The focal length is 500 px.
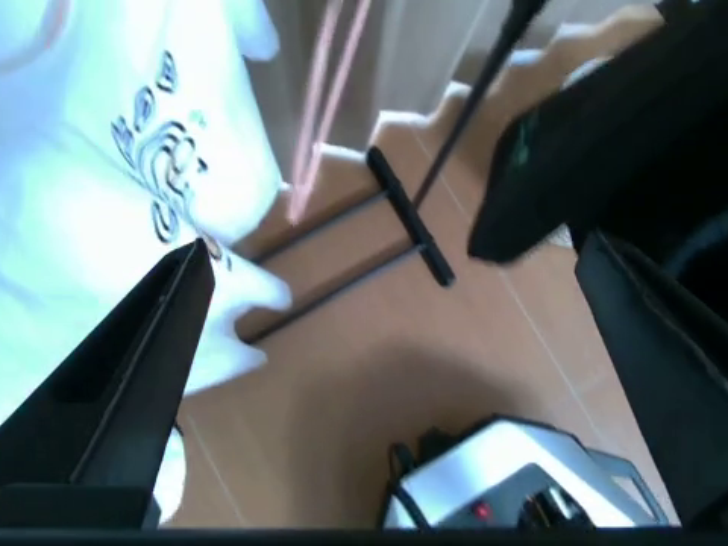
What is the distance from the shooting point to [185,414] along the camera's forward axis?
114.9cm

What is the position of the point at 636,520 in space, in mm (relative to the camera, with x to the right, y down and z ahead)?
(505, 460, 918)

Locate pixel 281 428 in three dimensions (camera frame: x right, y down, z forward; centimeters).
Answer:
(-19.1, 35.9, 115.4)

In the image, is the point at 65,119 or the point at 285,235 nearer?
the point at 65,119

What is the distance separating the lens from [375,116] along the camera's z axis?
1139 mm

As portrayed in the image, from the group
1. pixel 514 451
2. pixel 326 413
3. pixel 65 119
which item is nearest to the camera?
pixel 65 119

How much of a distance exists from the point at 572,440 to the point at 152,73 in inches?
36.98

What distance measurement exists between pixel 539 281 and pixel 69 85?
3.809 feet

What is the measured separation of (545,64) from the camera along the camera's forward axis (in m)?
1.360

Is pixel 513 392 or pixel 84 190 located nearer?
pixel 84 190

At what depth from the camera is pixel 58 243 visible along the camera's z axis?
0.876 feet

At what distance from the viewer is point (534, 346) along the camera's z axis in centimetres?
122.4

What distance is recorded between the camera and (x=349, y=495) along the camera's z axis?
3.736ft

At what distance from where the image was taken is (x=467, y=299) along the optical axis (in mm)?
1233

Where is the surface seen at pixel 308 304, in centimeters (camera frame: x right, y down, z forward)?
(-13.2, 7.3, 119.5)

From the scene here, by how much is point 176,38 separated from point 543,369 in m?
1.091

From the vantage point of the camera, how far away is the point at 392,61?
1.054m

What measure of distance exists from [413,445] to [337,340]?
0.302m

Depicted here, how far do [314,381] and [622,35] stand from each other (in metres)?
1.273

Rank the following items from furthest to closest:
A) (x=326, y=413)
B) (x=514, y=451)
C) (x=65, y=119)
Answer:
(x=326, y=413) → (x=514, y=451) → (x=65, y=119)

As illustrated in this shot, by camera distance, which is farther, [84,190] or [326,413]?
[326,413]

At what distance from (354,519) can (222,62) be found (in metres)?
1.002

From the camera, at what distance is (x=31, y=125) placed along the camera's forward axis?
0.235 metres
